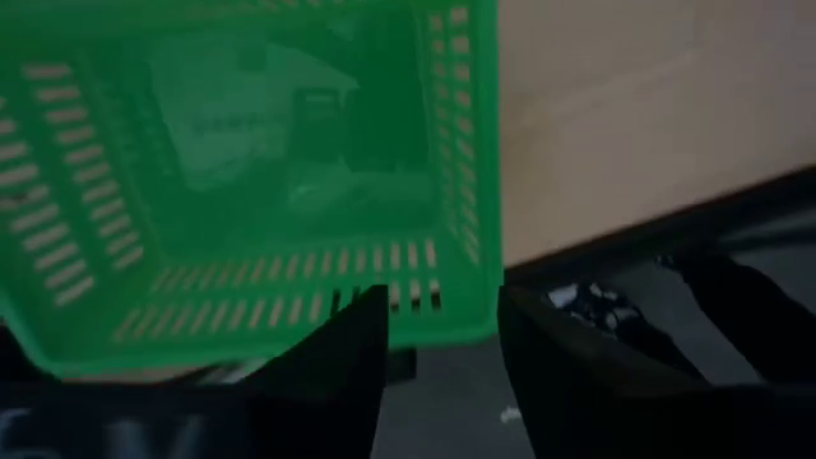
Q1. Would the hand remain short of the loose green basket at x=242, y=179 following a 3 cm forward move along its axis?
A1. Yes

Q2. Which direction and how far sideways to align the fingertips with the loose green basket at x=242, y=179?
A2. Left 8.0 cm

